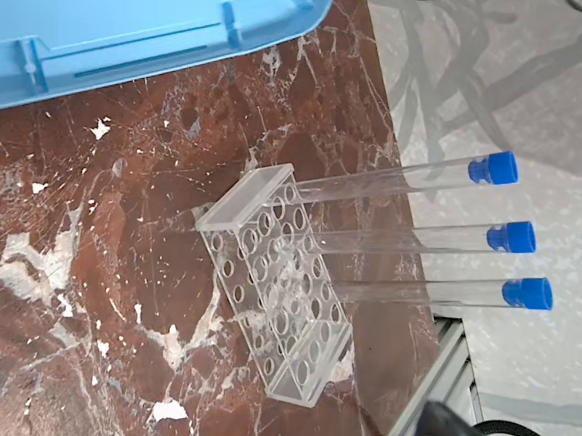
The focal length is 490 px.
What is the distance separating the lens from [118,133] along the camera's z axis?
266 millimetres

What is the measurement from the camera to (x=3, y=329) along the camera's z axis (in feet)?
0.68

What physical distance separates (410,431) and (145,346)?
36.4cm

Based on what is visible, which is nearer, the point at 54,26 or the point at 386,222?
the point at 54,26

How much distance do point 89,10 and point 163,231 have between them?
0.428 ft

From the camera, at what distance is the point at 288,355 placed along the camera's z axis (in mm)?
383

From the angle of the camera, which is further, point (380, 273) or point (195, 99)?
point (380, 273)

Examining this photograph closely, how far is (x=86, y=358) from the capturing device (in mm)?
245

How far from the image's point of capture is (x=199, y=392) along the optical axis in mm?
313

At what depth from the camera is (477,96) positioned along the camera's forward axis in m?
0.62

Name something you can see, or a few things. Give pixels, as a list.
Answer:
- clear honeycomb rack (271, 293)

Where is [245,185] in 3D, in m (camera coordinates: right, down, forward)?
(-0.035, -0.022, 0.346)

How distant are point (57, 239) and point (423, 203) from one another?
53.6 cm

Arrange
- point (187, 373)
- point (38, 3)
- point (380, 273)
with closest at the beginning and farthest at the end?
1. point (38, 3)
2. point (187, 373)
3. point (380, 273)

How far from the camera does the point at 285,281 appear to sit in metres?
0.39

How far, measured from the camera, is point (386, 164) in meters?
0.57

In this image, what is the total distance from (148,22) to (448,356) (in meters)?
0.55

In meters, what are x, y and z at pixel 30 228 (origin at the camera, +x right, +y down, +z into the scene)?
(-0.127, 0.006, 0.219)
